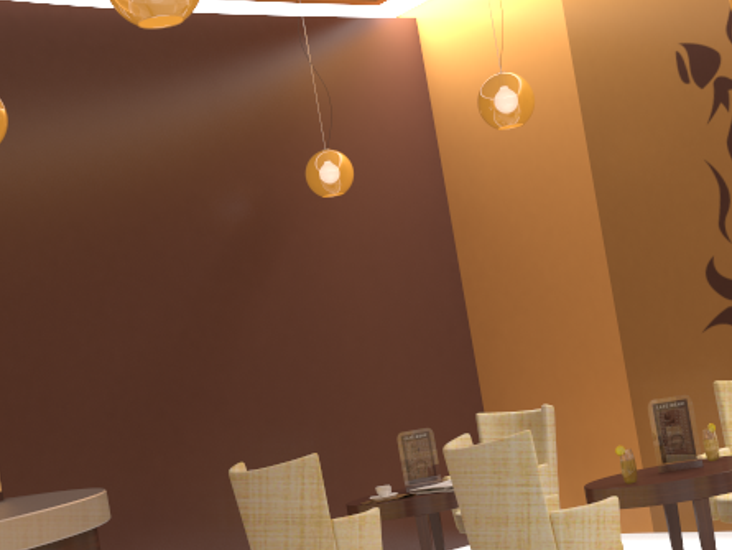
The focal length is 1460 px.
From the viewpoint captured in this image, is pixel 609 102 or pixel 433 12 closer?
pixel 609 102

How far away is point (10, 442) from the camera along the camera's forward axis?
8030mm

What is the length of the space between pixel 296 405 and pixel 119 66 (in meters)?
2.35

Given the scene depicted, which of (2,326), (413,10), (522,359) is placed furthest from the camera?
(413,10)

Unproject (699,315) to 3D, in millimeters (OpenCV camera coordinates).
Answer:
(1943, 232, 8376)

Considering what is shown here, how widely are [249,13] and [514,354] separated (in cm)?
288

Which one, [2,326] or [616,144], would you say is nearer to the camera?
[2,326]

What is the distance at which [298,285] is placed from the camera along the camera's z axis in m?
9.53

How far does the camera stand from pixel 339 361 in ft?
31.5

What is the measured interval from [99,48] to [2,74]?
2.28 ft

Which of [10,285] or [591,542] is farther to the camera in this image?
[10,285]

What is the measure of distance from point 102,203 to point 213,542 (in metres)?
2.12

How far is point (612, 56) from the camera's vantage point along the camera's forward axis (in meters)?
8.79

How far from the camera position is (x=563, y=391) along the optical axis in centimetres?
946

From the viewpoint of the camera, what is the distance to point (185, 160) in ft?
30.1

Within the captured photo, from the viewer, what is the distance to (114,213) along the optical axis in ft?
28.8

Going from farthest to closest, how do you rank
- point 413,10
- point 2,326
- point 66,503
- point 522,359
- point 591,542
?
1. point 413,10
2. point 522,359
3. point 2,326
4. point 591,542
5. point 66,503

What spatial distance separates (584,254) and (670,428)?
276 centimetres

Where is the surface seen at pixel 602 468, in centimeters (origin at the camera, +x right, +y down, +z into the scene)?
(152, 124, 921)

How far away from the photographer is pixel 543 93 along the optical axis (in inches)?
368

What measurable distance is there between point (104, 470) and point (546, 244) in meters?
3.15

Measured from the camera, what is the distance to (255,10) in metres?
9.88

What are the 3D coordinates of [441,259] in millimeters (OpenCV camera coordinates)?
(531, -108, 10205)
